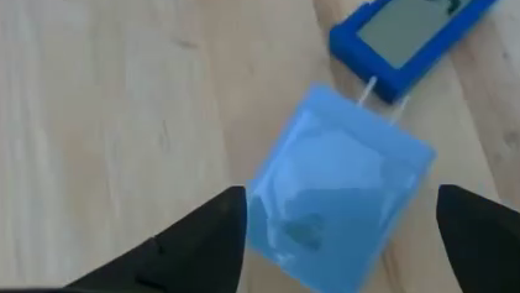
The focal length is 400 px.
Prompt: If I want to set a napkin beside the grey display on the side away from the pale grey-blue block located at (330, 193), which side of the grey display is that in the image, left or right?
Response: Right

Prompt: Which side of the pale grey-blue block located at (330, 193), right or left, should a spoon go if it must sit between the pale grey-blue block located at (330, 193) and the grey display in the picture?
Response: Right

